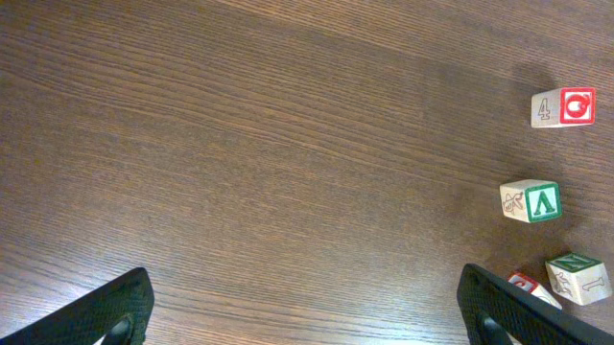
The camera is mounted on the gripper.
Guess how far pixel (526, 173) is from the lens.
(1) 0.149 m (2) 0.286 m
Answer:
2
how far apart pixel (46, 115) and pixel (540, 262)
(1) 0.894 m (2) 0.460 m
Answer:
2
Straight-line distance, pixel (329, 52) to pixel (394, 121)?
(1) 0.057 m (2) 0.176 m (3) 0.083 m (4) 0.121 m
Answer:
3
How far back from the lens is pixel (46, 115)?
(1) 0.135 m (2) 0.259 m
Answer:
2
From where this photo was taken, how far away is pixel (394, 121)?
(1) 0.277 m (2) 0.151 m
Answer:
1
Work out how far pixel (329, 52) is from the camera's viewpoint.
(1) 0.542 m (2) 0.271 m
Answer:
2
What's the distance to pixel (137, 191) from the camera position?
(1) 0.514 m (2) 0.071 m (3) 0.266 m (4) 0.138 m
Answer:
3
